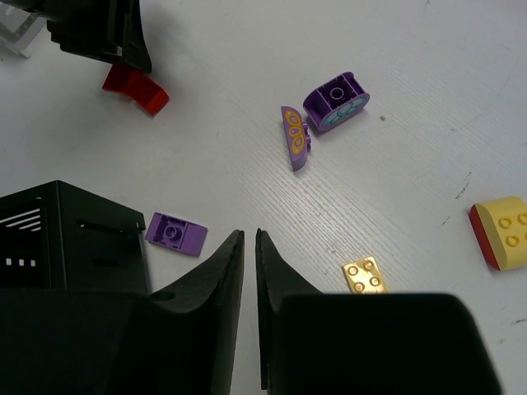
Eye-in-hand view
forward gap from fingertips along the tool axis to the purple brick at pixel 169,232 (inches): 4
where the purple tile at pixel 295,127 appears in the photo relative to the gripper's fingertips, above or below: above
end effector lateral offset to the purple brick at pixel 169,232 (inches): left by 4
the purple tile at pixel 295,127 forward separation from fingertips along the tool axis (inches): 7
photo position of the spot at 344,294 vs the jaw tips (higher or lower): lower
